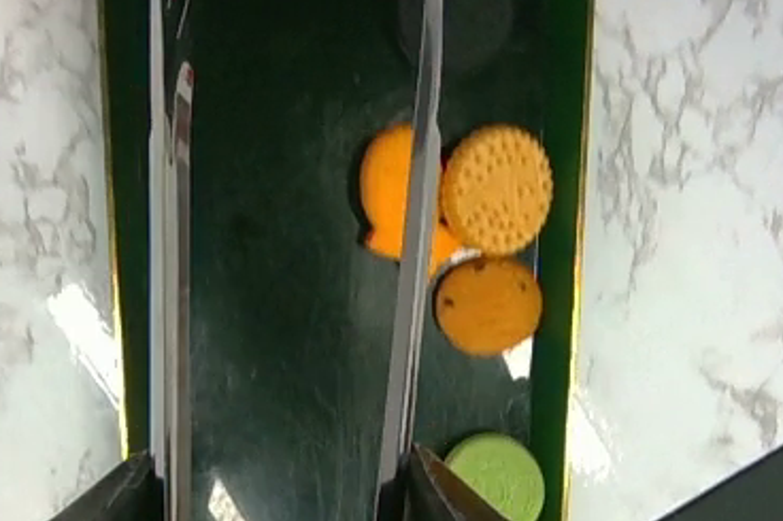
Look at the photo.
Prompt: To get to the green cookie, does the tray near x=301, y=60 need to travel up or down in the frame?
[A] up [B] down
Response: B

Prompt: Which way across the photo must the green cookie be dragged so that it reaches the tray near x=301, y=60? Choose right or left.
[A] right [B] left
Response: B

